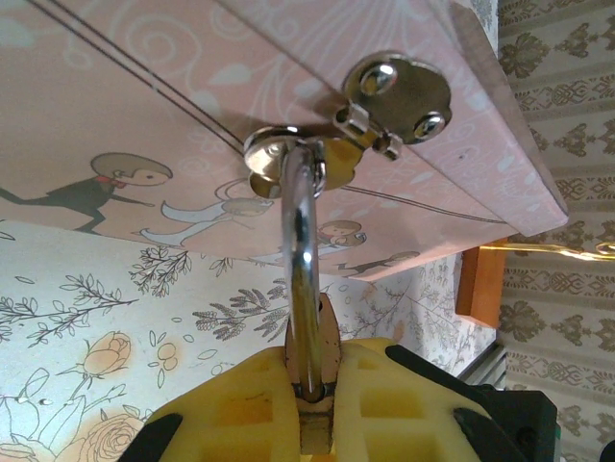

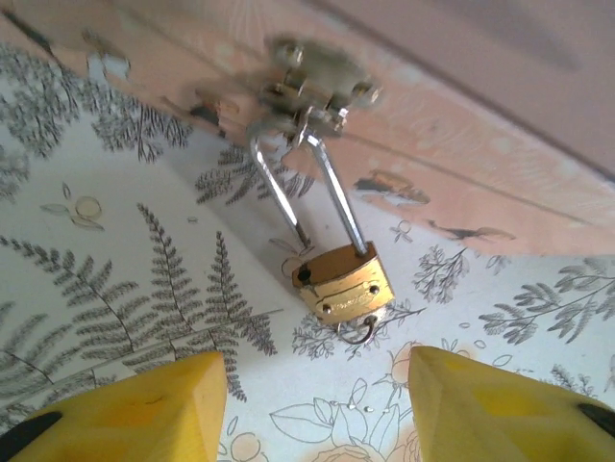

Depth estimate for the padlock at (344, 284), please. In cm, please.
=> 12.1
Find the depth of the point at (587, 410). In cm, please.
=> 6.2
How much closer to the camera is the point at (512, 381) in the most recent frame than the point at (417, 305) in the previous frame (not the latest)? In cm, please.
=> 29.7
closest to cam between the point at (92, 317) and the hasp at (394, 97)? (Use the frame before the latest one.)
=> hasp at (394, 97)
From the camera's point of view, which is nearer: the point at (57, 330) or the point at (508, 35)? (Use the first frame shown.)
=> point at (57, 330)
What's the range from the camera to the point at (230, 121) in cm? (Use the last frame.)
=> 11.8
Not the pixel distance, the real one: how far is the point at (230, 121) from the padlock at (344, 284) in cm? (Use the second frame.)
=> 6.3
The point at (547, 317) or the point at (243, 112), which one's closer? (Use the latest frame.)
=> point at (243, 112)
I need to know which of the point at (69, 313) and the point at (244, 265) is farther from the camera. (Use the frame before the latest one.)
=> point at (244, 265)
